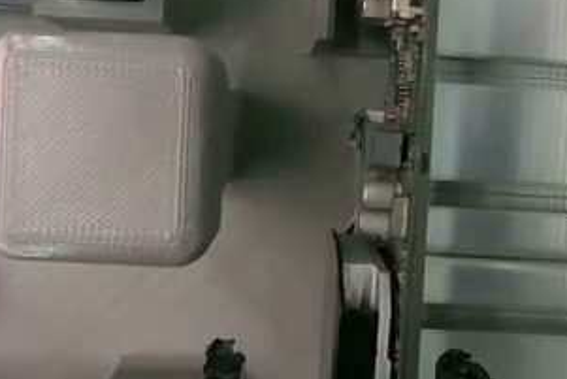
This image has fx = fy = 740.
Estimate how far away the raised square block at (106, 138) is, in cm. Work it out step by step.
Actual span ≈ 2.8 cm
Edges: (102, 262), (111, 32)
Span in the image = √((111 - 102)² + (262 - 32)²) = 230 px
Depth = focal length · actual span / span in the image = 740 · 2.8 / 230 = 9.0 cm
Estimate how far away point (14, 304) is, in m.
0.231
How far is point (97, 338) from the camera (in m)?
0.232
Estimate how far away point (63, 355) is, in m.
0.232
